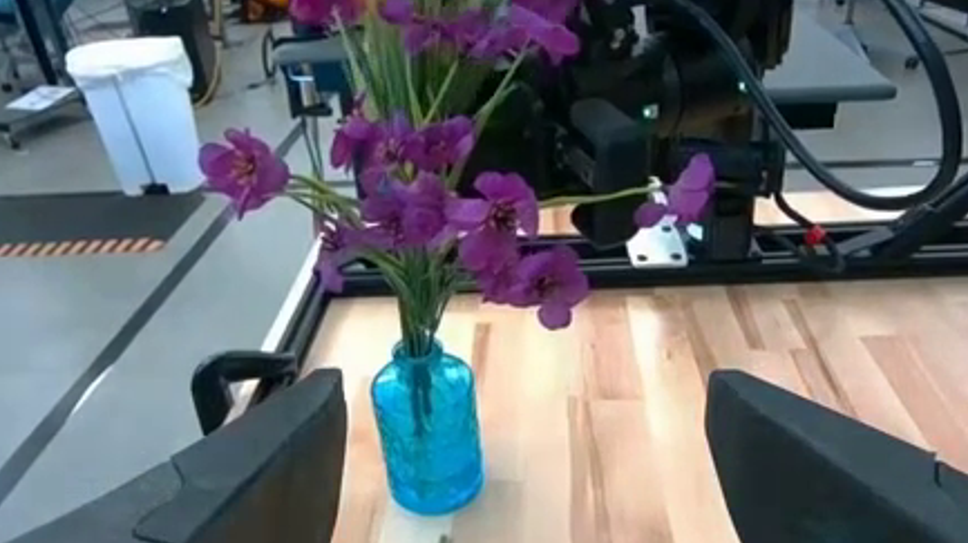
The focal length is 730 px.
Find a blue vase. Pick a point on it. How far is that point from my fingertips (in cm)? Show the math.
Where the fingertips would meet: at (531, 399), depth: about 11.0 cm
Blue vase: at (425, 410), depth: about 42.6 cm
Forward = object depth - fingertip depth = 42.6 - 11.0 = 31.6 cm
Right of the fingertips: about -3.3 cm
Down from the fingertips: about 6.2 cm
Total distance = sqrt(forward^2 + right^2 + down^2) = sqrt(31.6^2 + (-3.3)^2 + 6.2^2) = 32.4 cm
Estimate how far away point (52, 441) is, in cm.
182.3
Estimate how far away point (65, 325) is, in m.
2.286
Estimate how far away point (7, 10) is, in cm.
443.2
